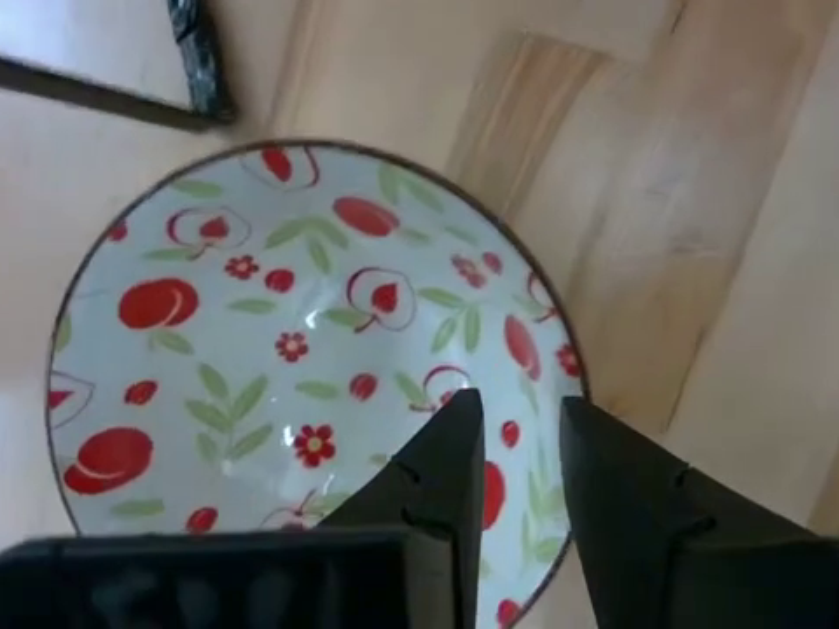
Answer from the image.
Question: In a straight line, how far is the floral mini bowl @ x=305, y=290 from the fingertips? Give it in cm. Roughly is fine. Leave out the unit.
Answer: 8

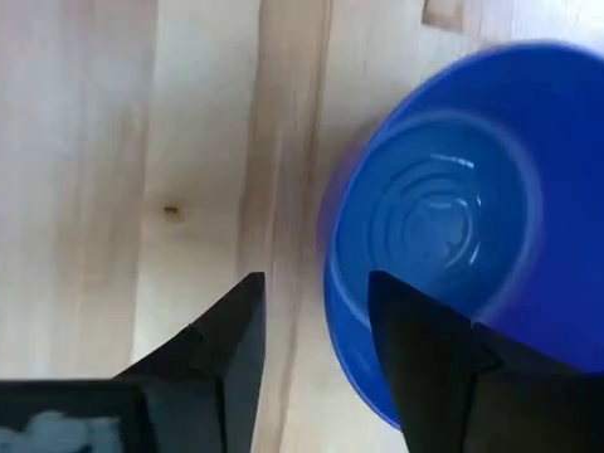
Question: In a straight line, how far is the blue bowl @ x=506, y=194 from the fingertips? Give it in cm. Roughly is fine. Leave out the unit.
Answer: 9

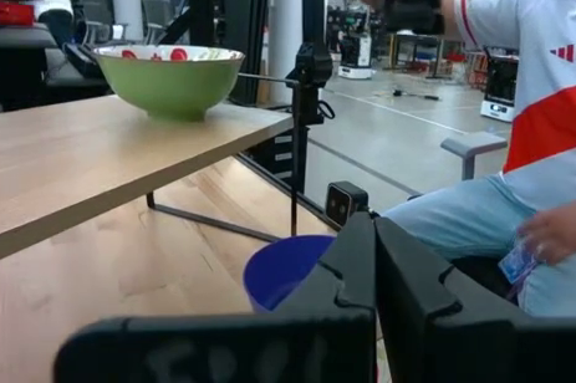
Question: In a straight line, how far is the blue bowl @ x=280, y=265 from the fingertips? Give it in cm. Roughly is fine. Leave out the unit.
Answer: 25

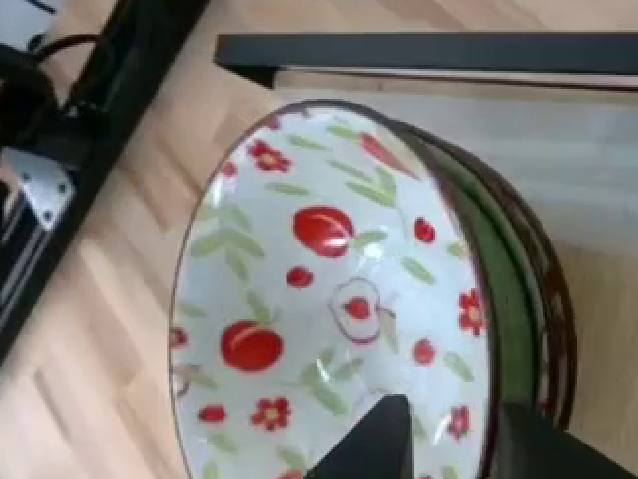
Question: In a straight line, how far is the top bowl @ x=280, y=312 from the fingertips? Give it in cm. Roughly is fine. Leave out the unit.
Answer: 11

